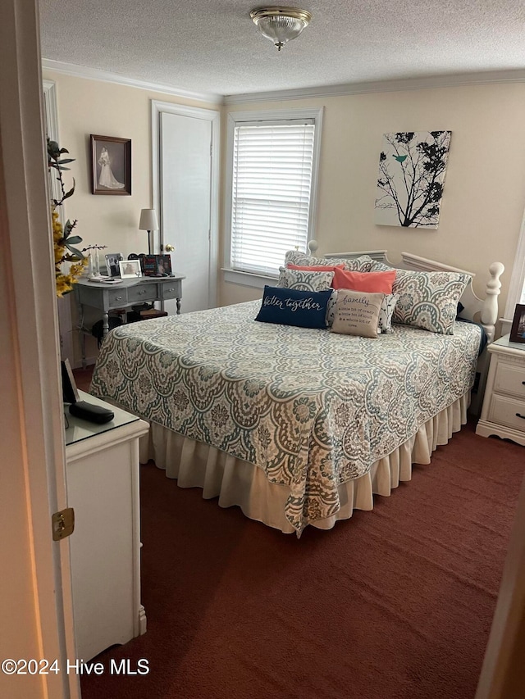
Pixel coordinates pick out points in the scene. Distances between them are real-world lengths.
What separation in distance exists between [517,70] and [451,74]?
445 mm

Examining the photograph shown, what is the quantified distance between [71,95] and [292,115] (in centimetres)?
189

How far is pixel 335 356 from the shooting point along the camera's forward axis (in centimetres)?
294

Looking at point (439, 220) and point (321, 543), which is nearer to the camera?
point (321, 543)

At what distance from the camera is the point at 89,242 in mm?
4523

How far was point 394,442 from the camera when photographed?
285cm

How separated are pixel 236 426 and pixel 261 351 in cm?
54

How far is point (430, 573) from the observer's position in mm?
2297

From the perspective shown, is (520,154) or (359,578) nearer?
(359,578)

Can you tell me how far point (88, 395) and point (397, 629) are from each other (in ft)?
4.75

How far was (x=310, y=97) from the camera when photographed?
15.2 feet

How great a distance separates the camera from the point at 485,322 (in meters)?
3.85

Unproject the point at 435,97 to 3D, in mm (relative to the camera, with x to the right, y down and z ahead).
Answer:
(1296, -1888, 3932)

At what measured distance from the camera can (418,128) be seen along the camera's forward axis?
407 cm

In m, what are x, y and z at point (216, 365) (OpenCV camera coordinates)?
(-0.24, 0.08, 2.72)

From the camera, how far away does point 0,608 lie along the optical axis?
96cm

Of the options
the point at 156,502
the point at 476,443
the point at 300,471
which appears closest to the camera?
the point at 300,471

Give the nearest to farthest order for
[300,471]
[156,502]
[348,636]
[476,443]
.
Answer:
[348,636] → [300,471] → [156,502] → [476,443]

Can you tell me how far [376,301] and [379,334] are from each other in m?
0.22

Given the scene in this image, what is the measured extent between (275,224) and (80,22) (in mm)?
2601

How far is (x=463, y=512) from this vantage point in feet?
9.04

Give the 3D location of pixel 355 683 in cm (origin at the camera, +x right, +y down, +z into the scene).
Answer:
(31, 112, 176)

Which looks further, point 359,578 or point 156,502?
point 156,502
